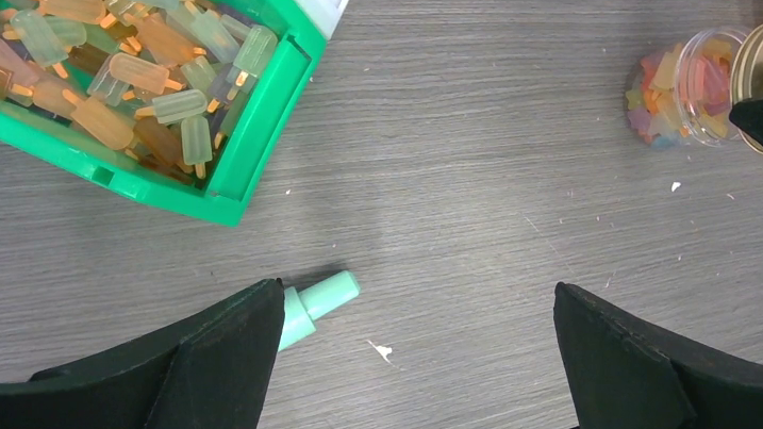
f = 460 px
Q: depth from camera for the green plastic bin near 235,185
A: 25.0cm
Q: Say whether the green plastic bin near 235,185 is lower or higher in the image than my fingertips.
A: Higher
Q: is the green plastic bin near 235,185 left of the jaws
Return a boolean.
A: True
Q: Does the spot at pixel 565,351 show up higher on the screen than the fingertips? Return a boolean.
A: False
